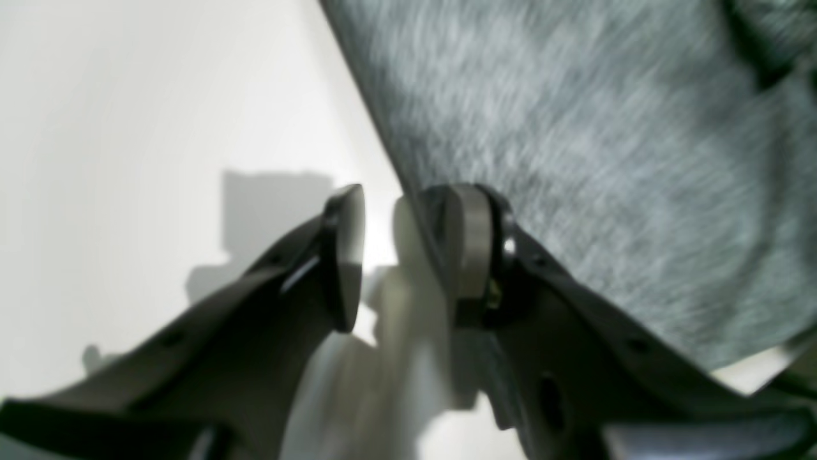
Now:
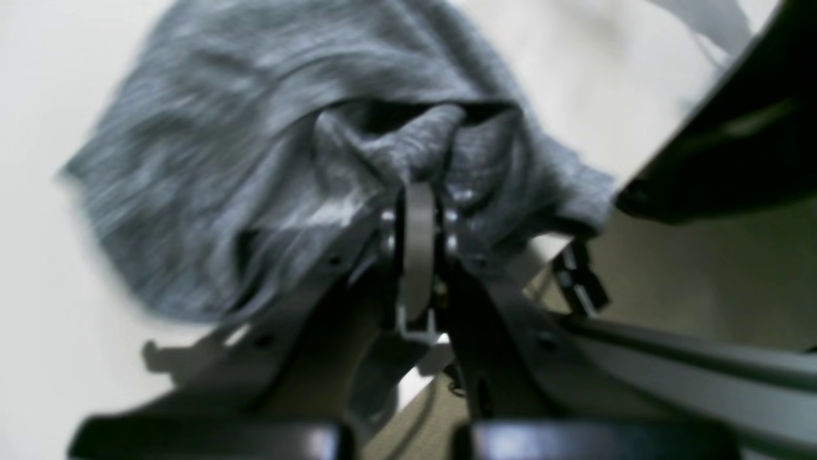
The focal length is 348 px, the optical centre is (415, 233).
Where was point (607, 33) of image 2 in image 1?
out of view
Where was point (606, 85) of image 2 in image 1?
out of view
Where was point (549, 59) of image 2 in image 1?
out of view
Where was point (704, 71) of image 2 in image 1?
out of view
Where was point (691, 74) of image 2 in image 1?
out of view
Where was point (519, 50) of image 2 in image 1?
out of view
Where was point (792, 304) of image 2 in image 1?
out of view
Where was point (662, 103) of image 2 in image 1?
out of view
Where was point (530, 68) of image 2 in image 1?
out of view
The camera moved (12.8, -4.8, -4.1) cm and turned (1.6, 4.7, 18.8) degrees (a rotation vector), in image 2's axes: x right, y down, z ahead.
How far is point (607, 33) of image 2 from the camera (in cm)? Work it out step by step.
In image 1: out of view, so can't triangulate
Depth by eye ≈ 24.5 cm
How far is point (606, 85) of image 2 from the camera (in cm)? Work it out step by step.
In image 1: out of view, so can't triangulate
Depth by eye ≈ 24.1 cm
